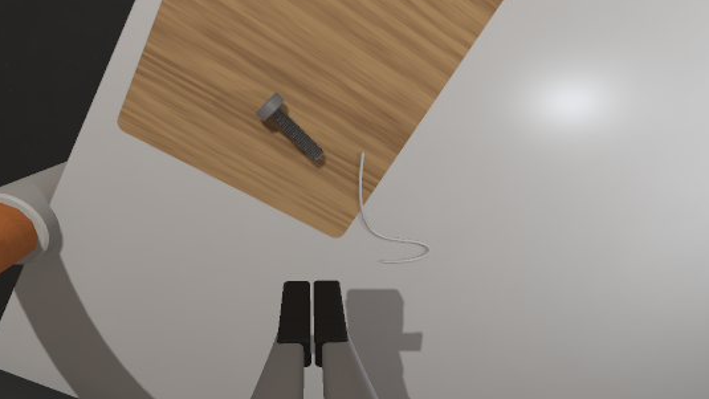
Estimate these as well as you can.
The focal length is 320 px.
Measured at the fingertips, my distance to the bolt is nine inches.
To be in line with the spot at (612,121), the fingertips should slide thirteen inches to the right.
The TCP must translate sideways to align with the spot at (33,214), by twelve inches to the left.
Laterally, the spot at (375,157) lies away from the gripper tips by three inches to the right.
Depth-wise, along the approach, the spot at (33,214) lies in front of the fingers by nine inches.
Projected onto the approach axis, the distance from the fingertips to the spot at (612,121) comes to ten inches.
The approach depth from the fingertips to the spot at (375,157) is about ten inches.
